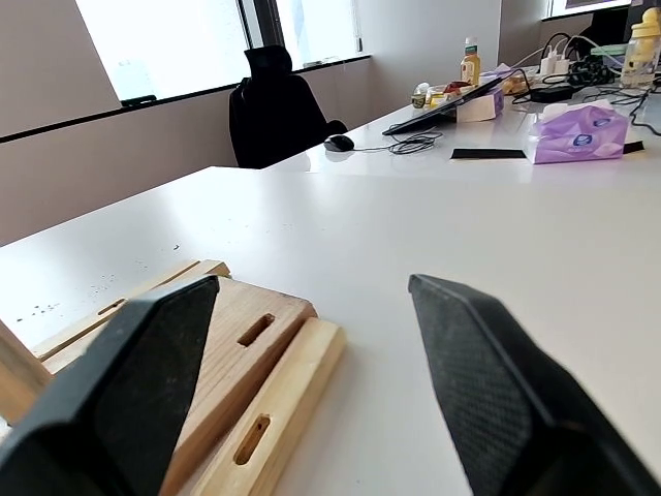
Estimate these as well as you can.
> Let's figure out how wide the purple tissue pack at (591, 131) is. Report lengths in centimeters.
7.8 cm
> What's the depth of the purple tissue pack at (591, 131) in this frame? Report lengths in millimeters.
476 mm
